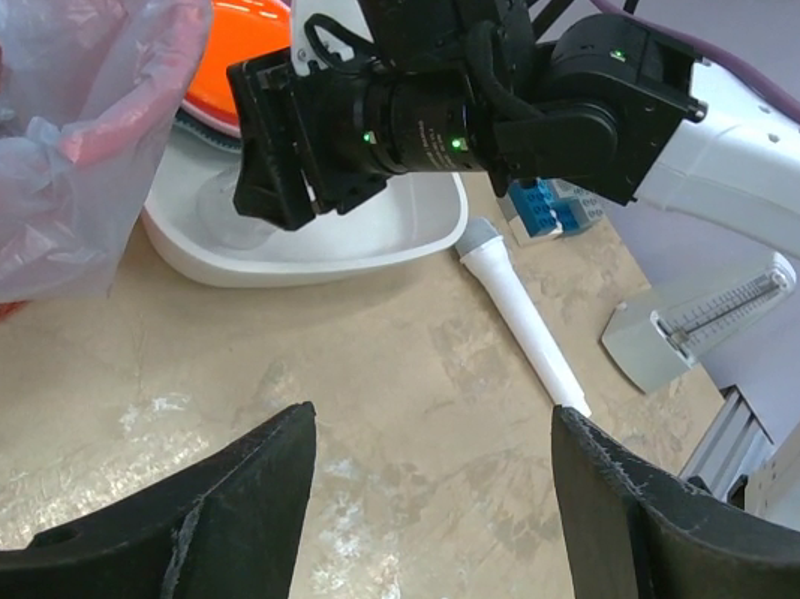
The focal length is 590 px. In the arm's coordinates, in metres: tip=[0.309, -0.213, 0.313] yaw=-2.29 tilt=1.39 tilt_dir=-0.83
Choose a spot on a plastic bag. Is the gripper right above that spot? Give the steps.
Plastic bag: at (89, 41)
Spot straight below the gripper: (186, 554)
Offset right in the picture ≈ -0.126 m
Offset up in the picture ≈ 0.210 m
Picture right, in the arm's axes = (cos(yaw), sin(yaw)) = (cos(-2.29), sin(-2.29)) = (-0.659, -0.752)
Picture up, in the arm's axes = (-sin(yaw), cos(yaw)) = (0.752, -0.659)
Move = offset right × picture right + offset up × picture up = -0.126 × (-0.659, -0.752) + 0.210 × (0.752, -0.659) = (0.241, -0.044) m
Target = tip + move = (0.309, -0.213) + (0.241, -0.044) = (0.550, -0.257) m
Length of the move = √(0.241² + (-0.044)²) = 0.245 m
Lined up (within 0.02 m)? 0.245 ≥ 0.02, so no
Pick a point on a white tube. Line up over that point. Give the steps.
White tube: at (489, 262)
Spot straight below the gripper: (186, 554)
Offset right in the picture ≈ 0.215 m
Offset up in the picture ≈ 0.285 m
Picture right, in the arm's axes = (cos(yaw), sin(yaw)) = (cos(-2.29), sin(-2.29)) = (-0.659, -0.752)
Picture up, in the arm's axes = (-sin(yaw), cos(yaw)) = (0.752, -0.659)
Move = offset right × picture right + offset up × picture up = 0.215 × (-0.659, -0.752) + 0.285 × (0.752, -0.659) = (0.073, -0.349) m
Target = tip + move = (0.309, -0.213) + (0.073, -0.349) = (0.382, -0.562) m
Length of the move = √(0.073² + (-0.349)²) = 0.357 m
Lined up already (within 0.02 m)? 0.357 ≥ 0.02, so no
